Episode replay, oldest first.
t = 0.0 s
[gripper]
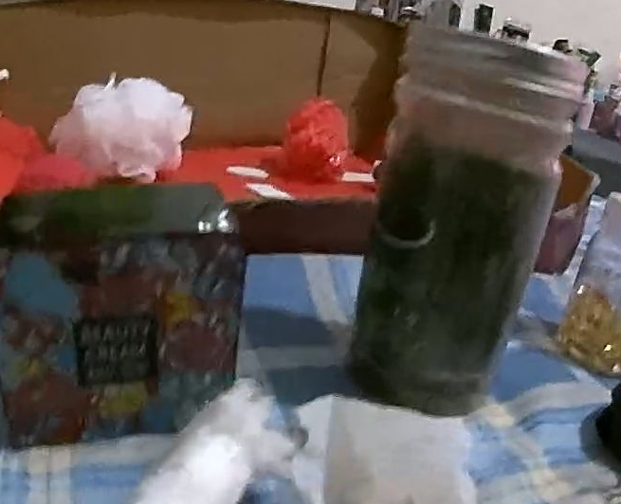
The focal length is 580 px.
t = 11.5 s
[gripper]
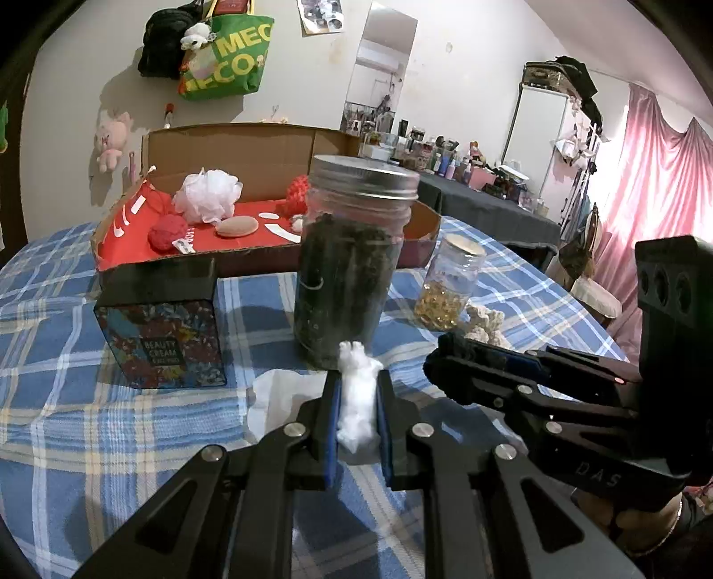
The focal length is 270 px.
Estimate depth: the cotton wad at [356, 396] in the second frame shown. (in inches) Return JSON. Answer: {"value_in": 4.2}
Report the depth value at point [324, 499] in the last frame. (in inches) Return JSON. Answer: {"value_in": 4.2}
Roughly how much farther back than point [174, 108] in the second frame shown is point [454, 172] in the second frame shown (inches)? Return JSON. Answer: {"value_in": 23.1}
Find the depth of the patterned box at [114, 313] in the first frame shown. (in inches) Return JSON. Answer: {"value_in": 5.7}
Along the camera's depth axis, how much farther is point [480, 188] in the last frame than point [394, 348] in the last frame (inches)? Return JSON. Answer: {"value_in": 45.6}
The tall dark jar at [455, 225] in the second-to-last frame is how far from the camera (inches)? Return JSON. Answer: {"value_in": 6.7}
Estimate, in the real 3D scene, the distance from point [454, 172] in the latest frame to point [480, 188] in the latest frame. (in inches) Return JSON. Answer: {"value_in": 7.6}
